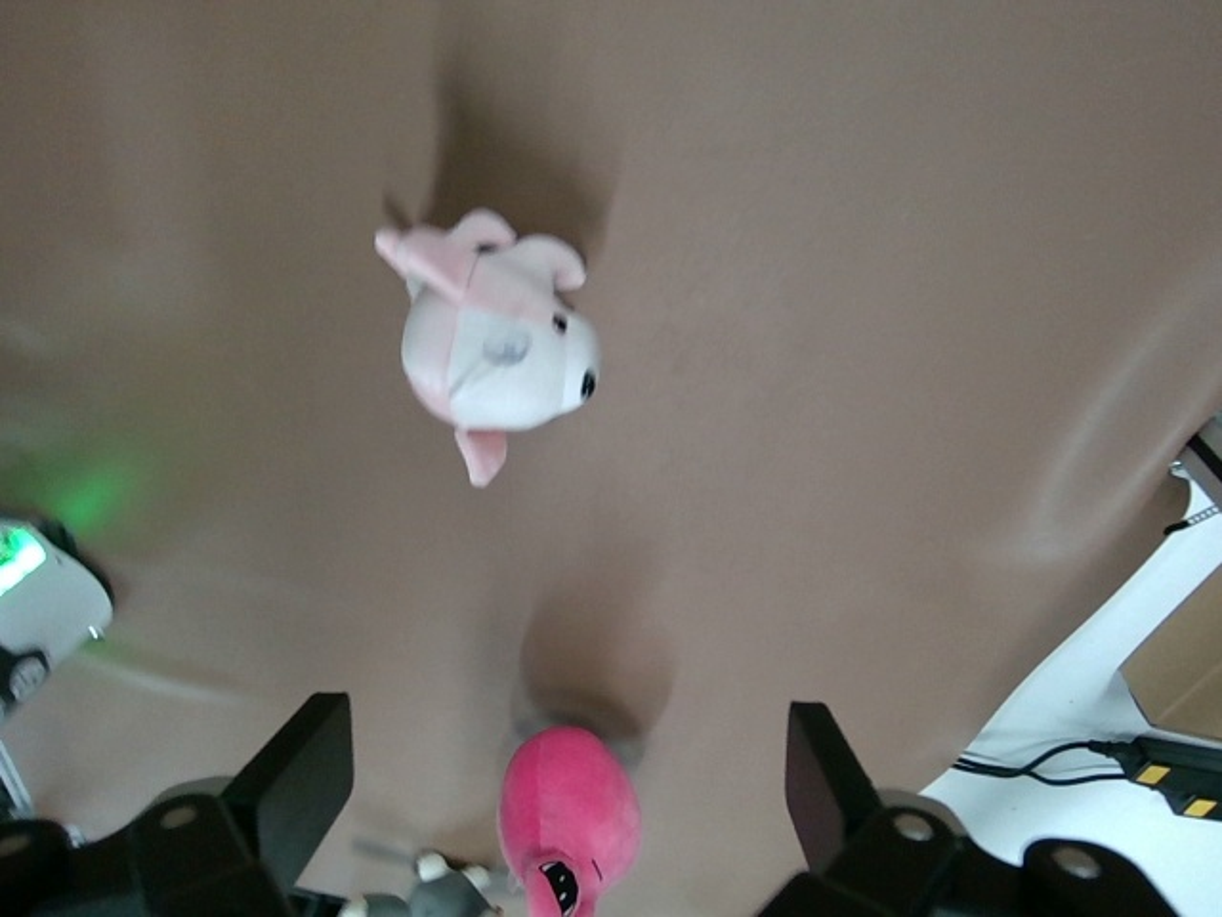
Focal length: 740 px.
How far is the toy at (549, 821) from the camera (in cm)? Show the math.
True span ~ 13.9 cm
Edges: (499, 821), (640, 821)
Span in pixels = 640 - 499 = 141 px
Distance = focal length * true span / span in pixels = 740 * 13.9 / 141 = 73.0 cm
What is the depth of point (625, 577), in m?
0.699
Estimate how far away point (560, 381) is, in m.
0.415
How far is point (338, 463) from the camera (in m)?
0.655
